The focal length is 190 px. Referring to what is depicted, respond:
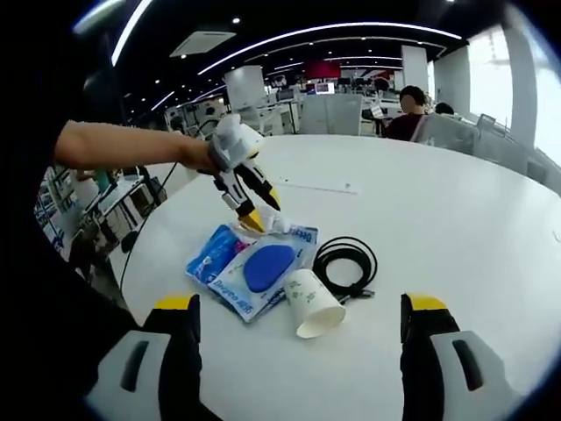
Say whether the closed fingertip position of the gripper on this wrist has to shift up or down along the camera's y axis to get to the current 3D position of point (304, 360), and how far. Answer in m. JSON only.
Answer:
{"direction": "down", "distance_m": 0.150}

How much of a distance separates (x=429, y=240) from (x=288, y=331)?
0.336m

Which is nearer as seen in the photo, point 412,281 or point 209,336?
point 209,336

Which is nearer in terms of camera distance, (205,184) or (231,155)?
(231,155)

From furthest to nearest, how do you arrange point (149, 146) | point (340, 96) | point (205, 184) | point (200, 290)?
point (340, 96) → point (205, 184) → point (200, 290) → point (149, 146)

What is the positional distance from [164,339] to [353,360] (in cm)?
33.2

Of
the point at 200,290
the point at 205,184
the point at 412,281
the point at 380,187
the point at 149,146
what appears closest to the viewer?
the point at 149,146

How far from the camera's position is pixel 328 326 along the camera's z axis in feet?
0.766

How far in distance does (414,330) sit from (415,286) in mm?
255

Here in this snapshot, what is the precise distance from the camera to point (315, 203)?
1.629 ft

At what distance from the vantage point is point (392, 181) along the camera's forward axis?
1.752 feet

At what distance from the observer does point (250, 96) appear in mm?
4199

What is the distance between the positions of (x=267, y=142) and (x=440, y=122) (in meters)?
1.368

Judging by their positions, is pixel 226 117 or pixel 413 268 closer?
pixel 226 117

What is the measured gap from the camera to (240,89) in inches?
160.43

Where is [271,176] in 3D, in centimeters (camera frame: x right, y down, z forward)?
(-8.8, -13.9, 67.4)

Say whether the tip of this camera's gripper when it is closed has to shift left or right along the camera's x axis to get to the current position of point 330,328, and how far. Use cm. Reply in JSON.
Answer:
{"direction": "right", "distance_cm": 4.2}

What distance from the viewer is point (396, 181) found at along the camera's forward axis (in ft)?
1.736

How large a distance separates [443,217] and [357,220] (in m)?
0.243

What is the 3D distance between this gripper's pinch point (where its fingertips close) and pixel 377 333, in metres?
0.184

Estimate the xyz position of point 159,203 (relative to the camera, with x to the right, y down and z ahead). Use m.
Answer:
(-0.795, -0.067, 0.884)

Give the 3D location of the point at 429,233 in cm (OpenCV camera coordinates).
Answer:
(30.2, 4.4, 34.0)

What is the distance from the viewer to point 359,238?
0.372m

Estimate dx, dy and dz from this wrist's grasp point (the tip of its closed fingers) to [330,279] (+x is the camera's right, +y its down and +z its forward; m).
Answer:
(0.049, 0.057, 0.178)

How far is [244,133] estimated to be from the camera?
0.851 ft

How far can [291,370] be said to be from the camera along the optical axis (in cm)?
19.1

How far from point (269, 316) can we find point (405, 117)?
1.694m
